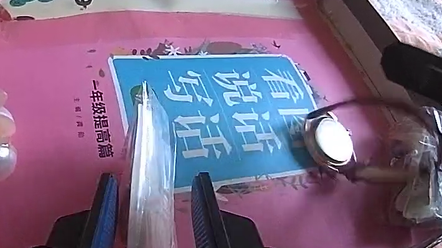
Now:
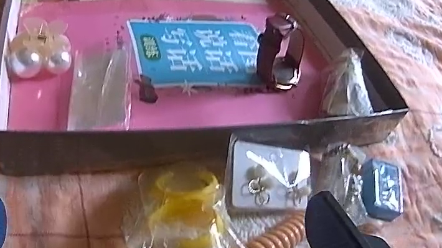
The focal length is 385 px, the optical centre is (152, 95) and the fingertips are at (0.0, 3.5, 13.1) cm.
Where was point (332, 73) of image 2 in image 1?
[403, 146]
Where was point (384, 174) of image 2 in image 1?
out of view
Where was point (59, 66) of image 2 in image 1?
out of view
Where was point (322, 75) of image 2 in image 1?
[386, 142]
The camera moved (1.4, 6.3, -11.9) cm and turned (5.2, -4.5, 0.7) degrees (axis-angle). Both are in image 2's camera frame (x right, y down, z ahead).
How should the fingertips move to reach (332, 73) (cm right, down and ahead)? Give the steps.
Match in image 1: (403, 146)
Lens distortion: too large to triangulate
Estimated depth ~ 28.2 cm
Right of the camera ~ 14.3 cm
Down from the camera ~ -1.7 cm
From the fingertips = (right, down, depth) - fingertips = (14.3, -1.7, 28.2) - (0.0, 3.5, 13.1) = (14.3, -5.2, 15.1) cm
Between the fingers? no
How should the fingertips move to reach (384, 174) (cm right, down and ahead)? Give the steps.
Match in image 1: out of view, so can't triangulate
Estimated depth ~ 23.6 cm
Right of the camera ~ 16.6 cm
Down from the camera ~ 5.7 cm
From the fingertips = (right, down, depth) - fingertips = (16.6, 5.7, 23.6) - (0.0, 3.5, 13.1) = (16.6, 2.2, 10.5) cm
Between the fingers? no
